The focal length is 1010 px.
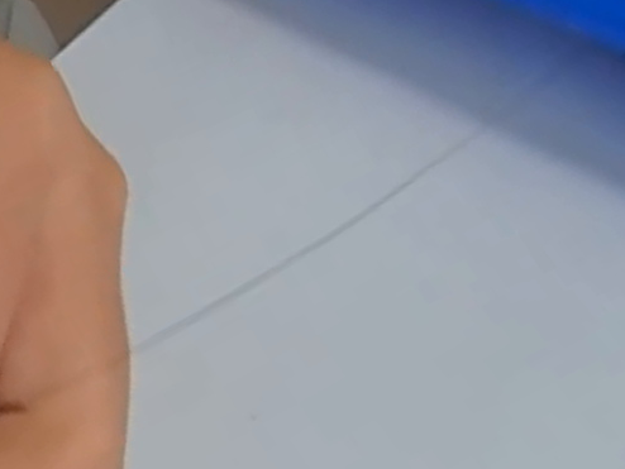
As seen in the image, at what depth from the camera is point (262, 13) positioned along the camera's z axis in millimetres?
227

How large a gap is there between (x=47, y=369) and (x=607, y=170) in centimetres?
13.2

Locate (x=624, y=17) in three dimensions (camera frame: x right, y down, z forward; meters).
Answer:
(0.060, -0.042, 0.196)

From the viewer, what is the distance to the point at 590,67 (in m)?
0.204

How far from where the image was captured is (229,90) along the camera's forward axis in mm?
231

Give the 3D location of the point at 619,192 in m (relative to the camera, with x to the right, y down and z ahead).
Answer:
(0.063, -0.009, 0.213)

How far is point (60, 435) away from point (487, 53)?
0.415ft

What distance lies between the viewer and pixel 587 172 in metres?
0.214

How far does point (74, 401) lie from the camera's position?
0.127 meters

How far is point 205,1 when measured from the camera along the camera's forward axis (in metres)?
0.227

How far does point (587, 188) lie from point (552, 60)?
28mm

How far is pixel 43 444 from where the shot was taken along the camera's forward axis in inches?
4.91

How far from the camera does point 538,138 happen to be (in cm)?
21.5

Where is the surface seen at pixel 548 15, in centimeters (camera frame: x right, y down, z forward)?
(4.6, -4.3, 20.1)

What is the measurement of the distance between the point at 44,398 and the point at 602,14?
13.0 cm

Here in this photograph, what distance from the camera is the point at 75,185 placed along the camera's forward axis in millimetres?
139
